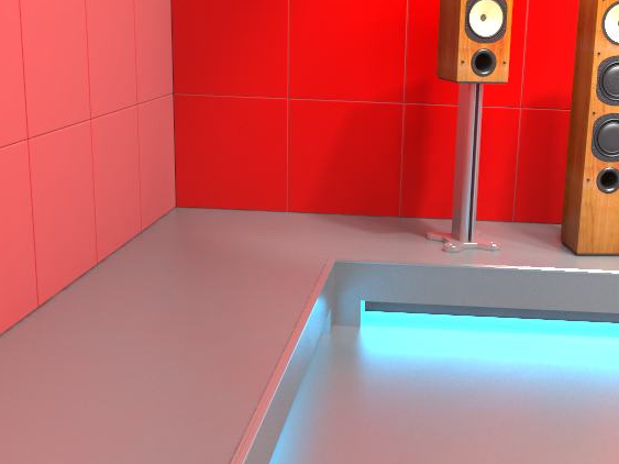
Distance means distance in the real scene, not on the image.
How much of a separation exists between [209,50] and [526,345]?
188cm

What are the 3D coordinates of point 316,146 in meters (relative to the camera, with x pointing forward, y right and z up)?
(4.27, 0.03, 0.37)

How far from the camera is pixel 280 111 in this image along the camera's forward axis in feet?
14.0

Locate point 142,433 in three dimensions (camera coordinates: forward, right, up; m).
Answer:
(2.12, -0.36, -0.43)

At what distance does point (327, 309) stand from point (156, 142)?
3.86 feet

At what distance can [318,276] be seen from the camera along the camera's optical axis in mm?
3342

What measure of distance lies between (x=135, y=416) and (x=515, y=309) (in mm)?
1907

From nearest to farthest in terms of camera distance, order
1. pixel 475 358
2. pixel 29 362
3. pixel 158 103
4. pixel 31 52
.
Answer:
pixel 29 362 < pixel 31 52 < pixel 475 358 < pixel 158 103

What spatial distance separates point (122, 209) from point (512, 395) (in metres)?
1.62

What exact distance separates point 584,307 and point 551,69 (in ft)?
3.70

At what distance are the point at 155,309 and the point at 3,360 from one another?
530 millimetres

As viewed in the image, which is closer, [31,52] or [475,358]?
[31,52]

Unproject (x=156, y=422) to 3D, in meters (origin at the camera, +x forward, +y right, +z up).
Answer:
(2.18, -0.33, -0.42)

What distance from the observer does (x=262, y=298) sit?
3.09 m

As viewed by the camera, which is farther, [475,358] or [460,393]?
[475,358]

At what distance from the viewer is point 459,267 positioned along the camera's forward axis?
350 centimetres

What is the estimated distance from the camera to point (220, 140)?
170 inches

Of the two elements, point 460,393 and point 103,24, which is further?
point 103,24

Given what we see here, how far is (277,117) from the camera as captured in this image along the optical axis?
4270 millimetres

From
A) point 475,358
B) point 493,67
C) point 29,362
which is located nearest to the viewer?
point 29,362

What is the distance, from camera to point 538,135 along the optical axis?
413 centimetres

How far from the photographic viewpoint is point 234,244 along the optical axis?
12.4ft

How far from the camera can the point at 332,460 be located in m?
2.54
